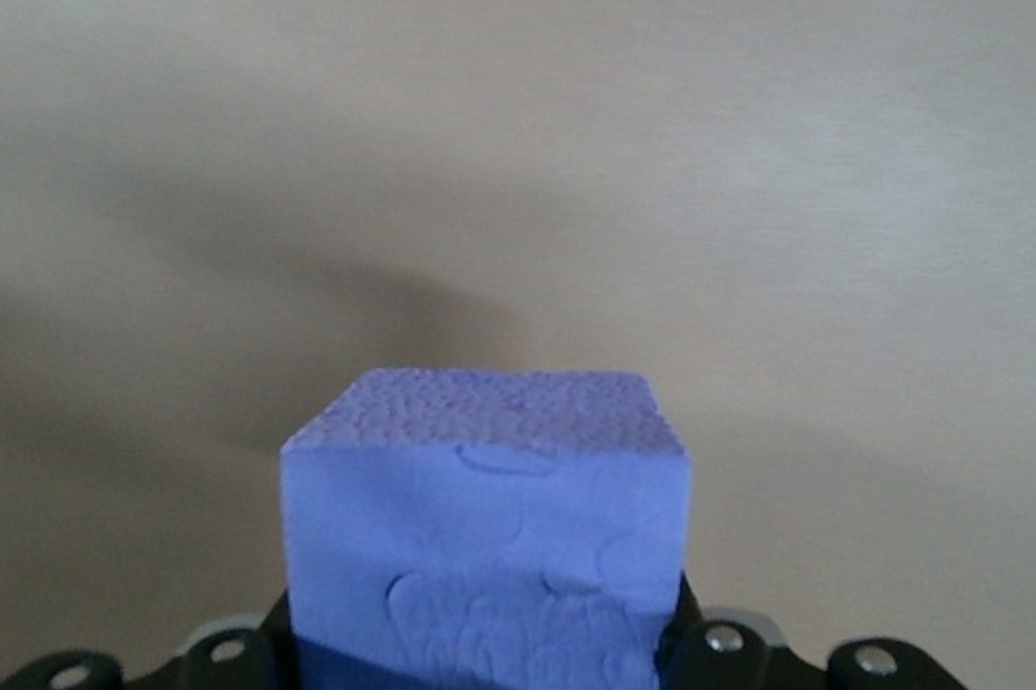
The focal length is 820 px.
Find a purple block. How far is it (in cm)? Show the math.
Location: (487, 522)
Edges: (289, 566), (681, 566)
Span in the image = 681 − 289 = 392 px
Actual span ≈ 5.6 cm
Distance from the camera = focal length × actual span ÷ span in the image = 820 × 5.6 ÷ 392 = 11.7 cm
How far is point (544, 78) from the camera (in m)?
0.261
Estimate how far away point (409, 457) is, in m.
0.112
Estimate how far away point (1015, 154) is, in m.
0.259
